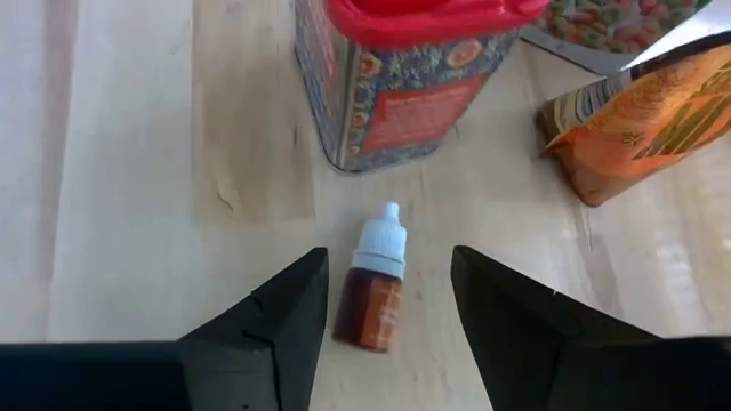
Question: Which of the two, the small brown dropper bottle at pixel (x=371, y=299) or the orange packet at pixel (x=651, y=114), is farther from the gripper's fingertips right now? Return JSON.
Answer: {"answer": "orange packet"}

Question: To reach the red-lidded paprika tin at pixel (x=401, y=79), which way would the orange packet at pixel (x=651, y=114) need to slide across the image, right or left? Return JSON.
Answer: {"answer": "left"}

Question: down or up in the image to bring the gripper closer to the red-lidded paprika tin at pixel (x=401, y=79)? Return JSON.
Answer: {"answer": "up"}

